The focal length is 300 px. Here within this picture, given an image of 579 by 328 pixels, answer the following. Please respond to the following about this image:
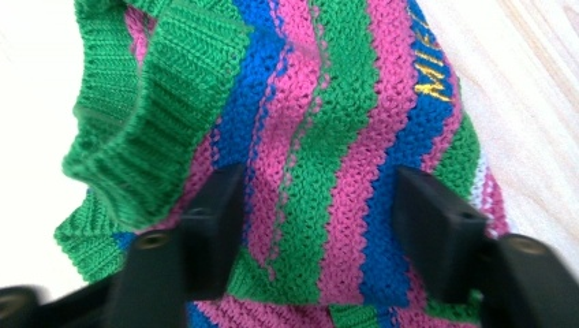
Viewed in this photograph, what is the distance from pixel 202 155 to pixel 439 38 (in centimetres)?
10.6

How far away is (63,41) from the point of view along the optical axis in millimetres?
126

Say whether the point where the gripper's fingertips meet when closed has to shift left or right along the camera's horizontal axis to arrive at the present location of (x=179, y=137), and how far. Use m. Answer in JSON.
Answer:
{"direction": "left", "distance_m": 0.042}

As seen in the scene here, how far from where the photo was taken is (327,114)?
83mm

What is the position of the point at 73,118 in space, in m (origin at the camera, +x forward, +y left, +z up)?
(0.123, 0.090, 0.019)

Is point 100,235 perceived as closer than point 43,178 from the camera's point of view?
Yes

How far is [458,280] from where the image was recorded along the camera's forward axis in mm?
67

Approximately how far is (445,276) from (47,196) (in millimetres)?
145

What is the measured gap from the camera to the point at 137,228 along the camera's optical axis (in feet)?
0.306

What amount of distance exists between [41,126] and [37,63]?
27mm

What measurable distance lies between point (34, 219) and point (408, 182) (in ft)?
0.468

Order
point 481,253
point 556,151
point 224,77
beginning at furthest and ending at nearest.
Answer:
point 556,151, point 224,77, point 481,253

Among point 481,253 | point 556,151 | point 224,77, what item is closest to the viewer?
point 481,253

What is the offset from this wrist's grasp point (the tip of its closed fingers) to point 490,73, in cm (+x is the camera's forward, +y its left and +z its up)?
(0.8, -7.4, 4.4)

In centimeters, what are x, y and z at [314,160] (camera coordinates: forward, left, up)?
(9.0, -0.8, 0.1)

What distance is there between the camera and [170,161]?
9.1 cm

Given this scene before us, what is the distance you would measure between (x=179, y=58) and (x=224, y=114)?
0.067 ft

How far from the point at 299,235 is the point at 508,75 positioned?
10.8 cm

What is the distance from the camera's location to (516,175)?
11.6 cm

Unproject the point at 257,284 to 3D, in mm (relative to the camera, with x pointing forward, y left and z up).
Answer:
(93, 10, -38)

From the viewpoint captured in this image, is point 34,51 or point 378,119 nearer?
point 378,119

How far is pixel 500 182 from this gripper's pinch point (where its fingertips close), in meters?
0.075

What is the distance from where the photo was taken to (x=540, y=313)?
0.047 metres

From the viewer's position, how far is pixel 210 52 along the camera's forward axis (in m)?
0.086

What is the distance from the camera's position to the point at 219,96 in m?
0.088

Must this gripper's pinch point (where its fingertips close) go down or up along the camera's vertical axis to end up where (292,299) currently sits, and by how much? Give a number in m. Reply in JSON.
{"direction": "down", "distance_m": 0.036}

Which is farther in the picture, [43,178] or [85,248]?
[43,178]
